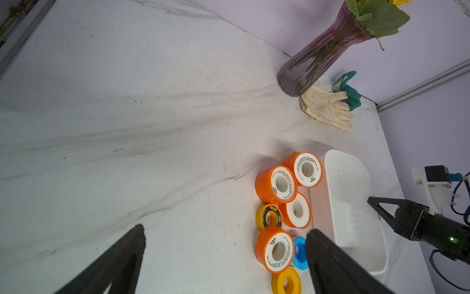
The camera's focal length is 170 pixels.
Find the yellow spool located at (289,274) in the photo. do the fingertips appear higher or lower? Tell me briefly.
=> In the photo, the fingertips appear higher than the yellow spool located at (289,274).
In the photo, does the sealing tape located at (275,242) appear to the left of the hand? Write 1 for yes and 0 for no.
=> 0
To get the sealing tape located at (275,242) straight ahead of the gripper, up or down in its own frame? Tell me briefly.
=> Move the gripper down.
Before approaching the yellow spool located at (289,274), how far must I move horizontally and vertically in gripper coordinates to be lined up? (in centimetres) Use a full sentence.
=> Move the gripper 11.2 centimetres to the right and 26.0 centimetres down.
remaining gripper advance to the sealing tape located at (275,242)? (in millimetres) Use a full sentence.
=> Along the gripper's pointing direction, the sealing tape located at (275,242) lies ahead of the fingertips by 129 millimetres.
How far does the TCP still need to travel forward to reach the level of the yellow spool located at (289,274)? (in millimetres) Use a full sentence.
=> The fingertips would draw even with the yellow spool located at (289,274) after a forward move of 114 millimetres.
